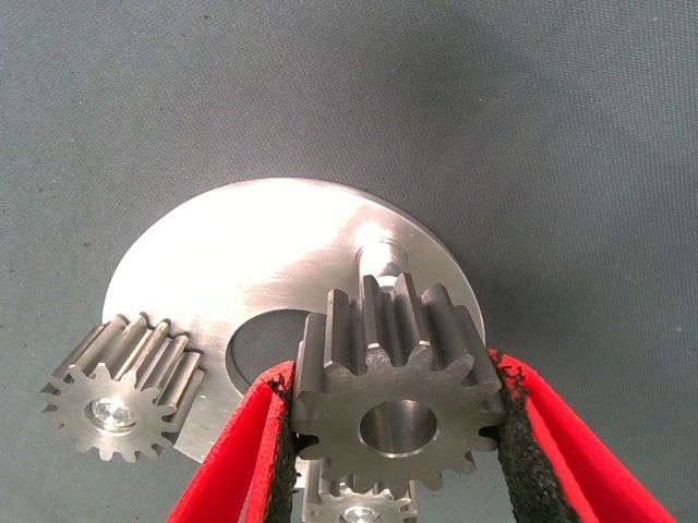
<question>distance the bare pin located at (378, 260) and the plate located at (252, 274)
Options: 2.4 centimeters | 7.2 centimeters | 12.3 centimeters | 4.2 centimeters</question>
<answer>4.2 centimeters</answer>
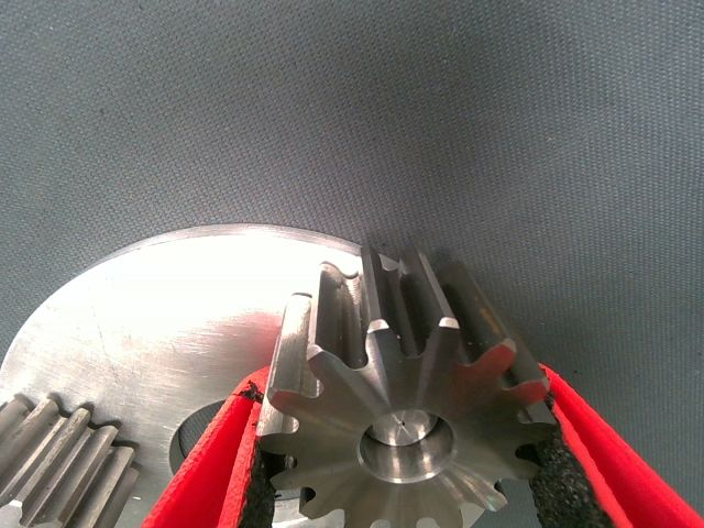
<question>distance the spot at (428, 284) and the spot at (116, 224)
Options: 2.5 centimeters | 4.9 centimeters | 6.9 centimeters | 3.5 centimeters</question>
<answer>6.9 centimeters</answer>
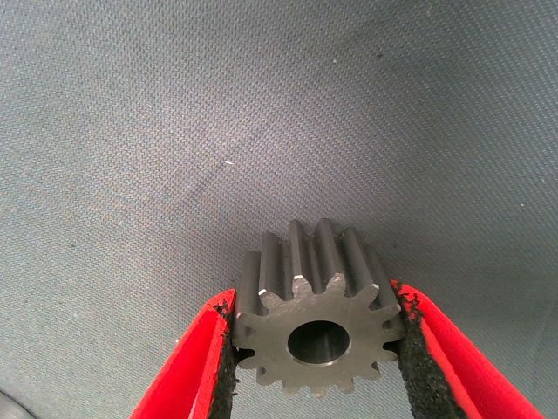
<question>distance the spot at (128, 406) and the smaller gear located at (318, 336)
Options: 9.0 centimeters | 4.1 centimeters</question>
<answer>9.0 centimeters</answer>
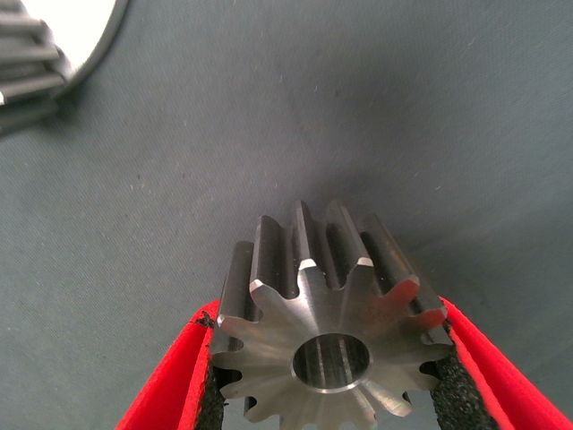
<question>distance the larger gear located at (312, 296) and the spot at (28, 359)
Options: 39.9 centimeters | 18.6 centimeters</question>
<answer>18.6 centimeters</answer>
